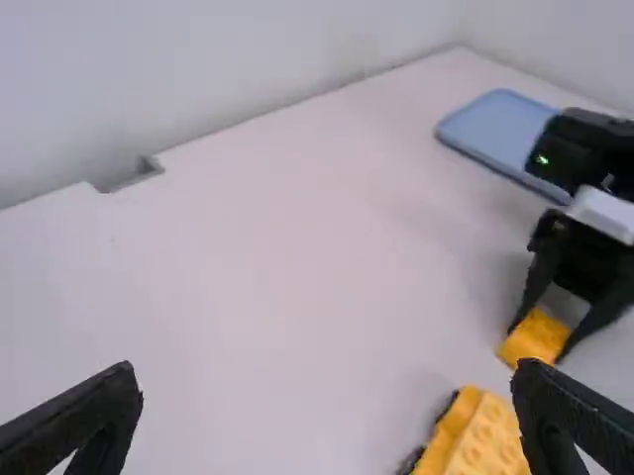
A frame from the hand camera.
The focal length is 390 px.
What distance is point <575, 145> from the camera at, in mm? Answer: 318
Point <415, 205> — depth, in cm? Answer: 42.4
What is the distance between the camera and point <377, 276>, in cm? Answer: 34.2
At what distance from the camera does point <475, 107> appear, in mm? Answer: 627
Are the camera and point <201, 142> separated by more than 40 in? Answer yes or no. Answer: No
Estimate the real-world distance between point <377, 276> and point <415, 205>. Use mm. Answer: 120
